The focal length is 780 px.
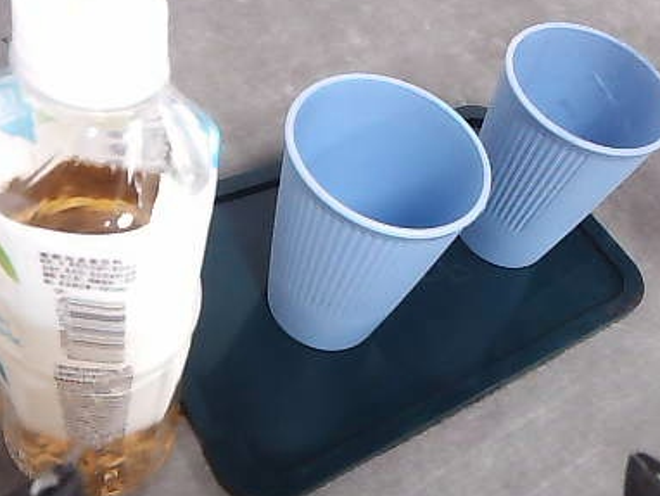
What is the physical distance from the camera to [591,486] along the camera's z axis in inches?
14.30

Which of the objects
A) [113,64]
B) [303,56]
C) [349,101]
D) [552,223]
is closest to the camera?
[113,64]

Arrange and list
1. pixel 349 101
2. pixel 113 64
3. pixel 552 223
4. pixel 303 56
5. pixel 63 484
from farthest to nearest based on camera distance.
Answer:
1. pixel 303 56
2. pixel 552 223
3. pixel 349 101
4. pixel 113 64
5. pixel 63 484

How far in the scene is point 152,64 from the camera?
17.0 centimetres

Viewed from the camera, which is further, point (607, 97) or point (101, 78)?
point (607, 97)

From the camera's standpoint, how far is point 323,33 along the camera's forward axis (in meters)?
0.511

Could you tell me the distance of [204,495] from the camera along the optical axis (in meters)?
0.319

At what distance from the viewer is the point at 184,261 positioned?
7.97 inches

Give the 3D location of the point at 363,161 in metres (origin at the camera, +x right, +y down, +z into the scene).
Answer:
(0.015, -0.039, 0.354)

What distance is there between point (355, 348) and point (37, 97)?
9.10 inches

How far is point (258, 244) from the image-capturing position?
1.307ft

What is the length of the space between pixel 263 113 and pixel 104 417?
24.7cm

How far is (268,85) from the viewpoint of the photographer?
471mm

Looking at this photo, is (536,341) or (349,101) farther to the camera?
(536,341)

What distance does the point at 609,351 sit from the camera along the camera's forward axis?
1.358ft

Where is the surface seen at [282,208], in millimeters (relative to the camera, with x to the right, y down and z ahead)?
(-19, -16, 317)

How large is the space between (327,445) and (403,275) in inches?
3.42

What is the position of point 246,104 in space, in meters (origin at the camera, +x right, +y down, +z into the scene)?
(-0.048, -0.082, 0.456)

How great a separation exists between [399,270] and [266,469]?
0.103 m

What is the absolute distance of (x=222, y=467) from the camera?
0.322 metres
